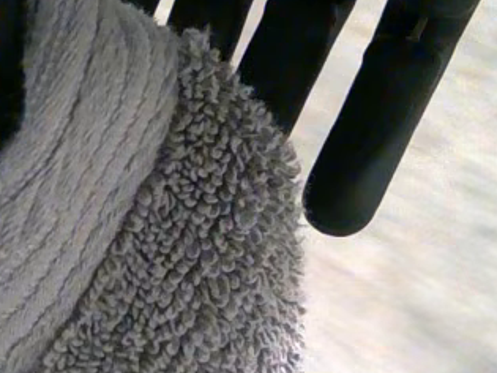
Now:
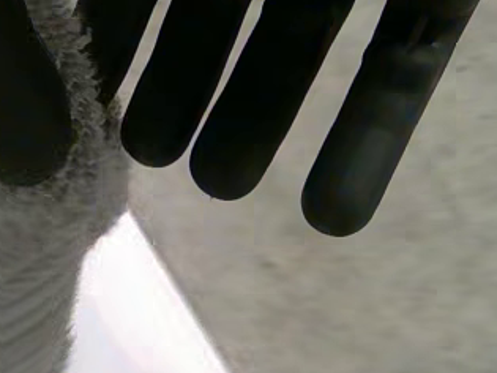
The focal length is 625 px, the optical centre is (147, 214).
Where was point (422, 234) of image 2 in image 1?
out of view
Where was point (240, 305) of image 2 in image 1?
out of view
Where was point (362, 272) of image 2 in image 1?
out of view
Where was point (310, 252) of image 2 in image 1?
out of view
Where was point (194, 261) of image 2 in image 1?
out of view
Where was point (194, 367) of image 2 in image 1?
out of view
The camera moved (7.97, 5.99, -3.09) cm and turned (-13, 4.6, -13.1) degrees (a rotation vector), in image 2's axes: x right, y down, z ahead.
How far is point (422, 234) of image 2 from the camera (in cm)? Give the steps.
Same point in image 1: out of view, so can't triangulate
Depth by eye ≈ 61.9 cm
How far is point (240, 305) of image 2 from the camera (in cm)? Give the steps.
Same point in image 1: out of view, so can't triangulate
Depth by eye ≈ 70.4 cm
